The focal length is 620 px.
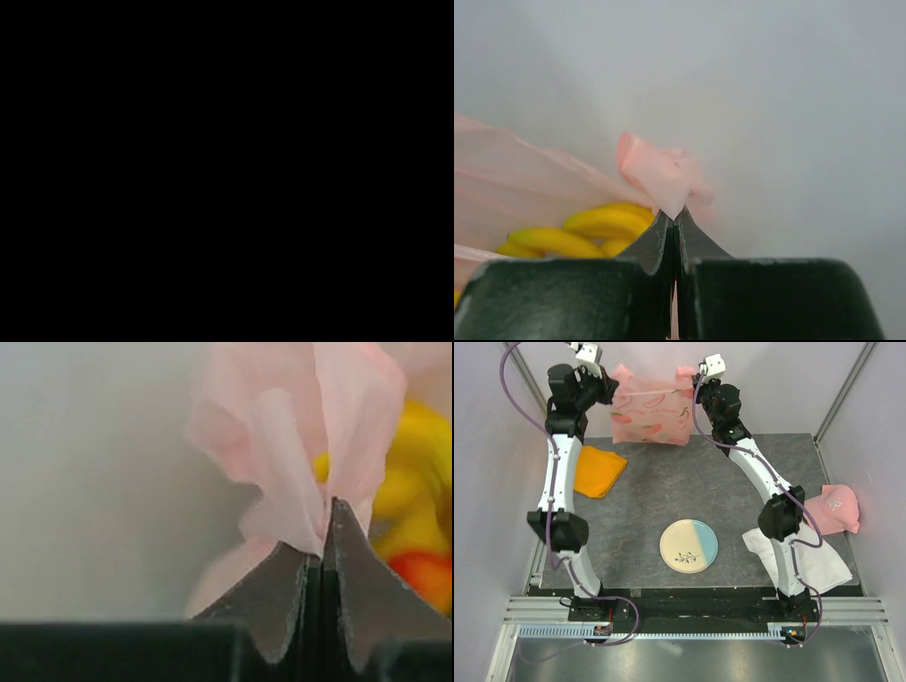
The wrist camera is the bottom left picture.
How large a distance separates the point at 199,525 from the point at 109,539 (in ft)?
0.24

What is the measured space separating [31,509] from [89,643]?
435 millimetres

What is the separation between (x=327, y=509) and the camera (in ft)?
0.44

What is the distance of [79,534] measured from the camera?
1.620 feet

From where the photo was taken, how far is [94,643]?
37mm

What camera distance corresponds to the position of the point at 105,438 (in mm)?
421

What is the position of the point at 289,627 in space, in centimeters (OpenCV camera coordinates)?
(0.8, 1.4, 7.9)

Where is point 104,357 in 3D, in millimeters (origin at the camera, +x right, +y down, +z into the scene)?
(-70, -90, 367)

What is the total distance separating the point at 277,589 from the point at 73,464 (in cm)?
35.6

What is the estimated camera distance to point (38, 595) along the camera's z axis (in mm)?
539

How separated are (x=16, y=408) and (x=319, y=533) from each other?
297mm

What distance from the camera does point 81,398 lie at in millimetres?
387

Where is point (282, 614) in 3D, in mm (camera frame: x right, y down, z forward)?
(8, 13, 85)

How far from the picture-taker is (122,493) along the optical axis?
0.47m

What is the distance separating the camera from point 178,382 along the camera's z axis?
0.40 meters

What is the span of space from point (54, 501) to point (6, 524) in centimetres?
3.4

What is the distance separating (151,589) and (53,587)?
0.09 meters

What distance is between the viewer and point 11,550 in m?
0.48
